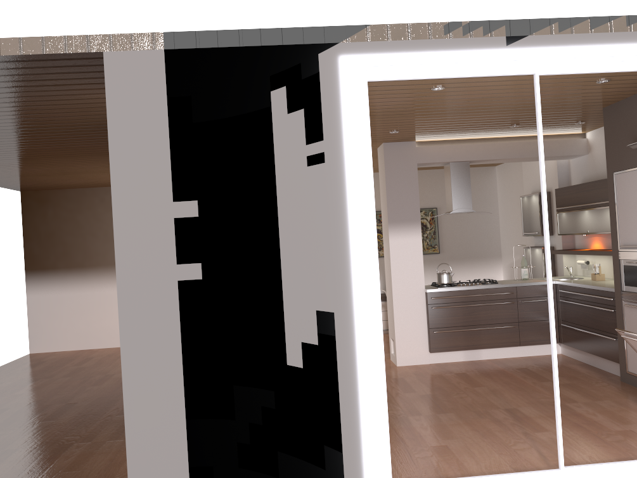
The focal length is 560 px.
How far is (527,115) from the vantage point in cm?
571

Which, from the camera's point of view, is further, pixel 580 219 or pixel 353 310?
pixel 580 219

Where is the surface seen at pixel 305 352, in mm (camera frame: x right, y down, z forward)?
(-77, 654, 3252)

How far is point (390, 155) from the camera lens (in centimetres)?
679

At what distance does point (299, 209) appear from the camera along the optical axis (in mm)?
3260

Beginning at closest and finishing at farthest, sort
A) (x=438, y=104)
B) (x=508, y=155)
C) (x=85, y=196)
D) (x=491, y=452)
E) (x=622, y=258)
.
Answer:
(x=491, y=452), (x=438, y=104), (x=622, y=258), (x=508, y=155), (x=85, y=196)

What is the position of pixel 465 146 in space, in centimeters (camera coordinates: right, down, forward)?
(179, -113, 686)

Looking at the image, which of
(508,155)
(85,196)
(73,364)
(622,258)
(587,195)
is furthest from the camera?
(85,196)

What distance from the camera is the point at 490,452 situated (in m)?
3.95

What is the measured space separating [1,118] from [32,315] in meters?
5.72

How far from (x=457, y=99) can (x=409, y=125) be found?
102cm

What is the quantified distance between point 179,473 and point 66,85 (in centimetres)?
260

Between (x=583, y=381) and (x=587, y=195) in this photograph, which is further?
(x=587, y=195)

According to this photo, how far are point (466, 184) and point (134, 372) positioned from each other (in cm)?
493

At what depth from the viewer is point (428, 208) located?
979 centimetres

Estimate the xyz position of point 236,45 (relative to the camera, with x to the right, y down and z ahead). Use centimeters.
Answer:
(-47, -112, 325)

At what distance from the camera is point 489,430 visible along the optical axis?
4395mm

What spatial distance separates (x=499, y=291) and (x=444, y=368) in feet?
3.80

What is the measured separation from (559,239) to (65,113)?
6.12 meters

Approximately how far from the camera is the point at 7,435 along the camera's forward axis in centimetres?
500

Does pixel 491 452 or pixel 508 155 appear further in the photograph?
pixel 508 155

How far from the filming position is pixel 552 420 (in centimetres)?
453

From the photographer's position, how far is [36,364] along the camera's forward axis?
828 cm
